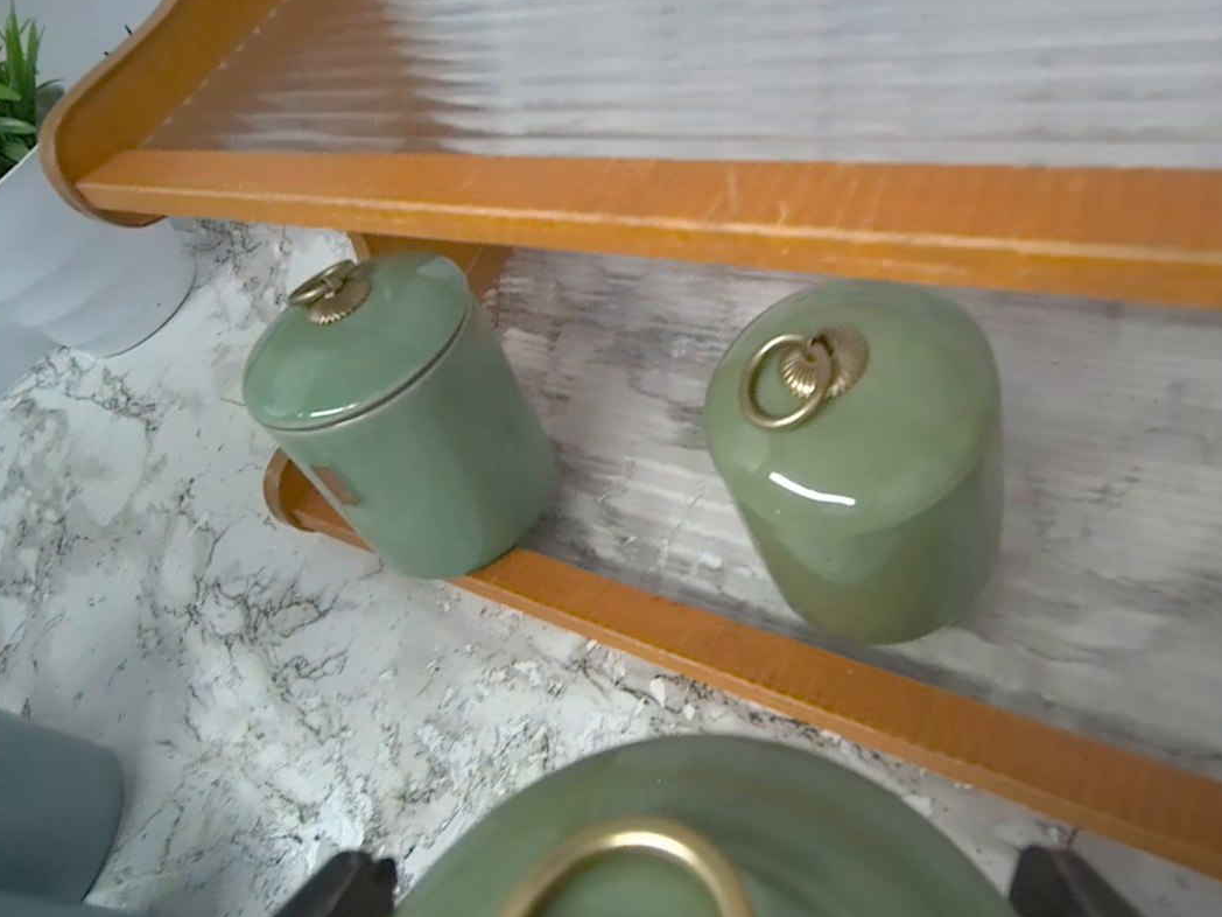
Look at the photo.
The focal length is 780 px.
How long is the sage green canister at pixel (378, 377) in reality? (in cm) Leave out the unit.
10.7
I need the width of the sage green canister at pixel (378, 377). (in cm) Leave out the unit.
7.3
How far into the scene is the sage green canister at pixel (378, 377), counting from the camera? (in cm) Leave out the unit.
23.6
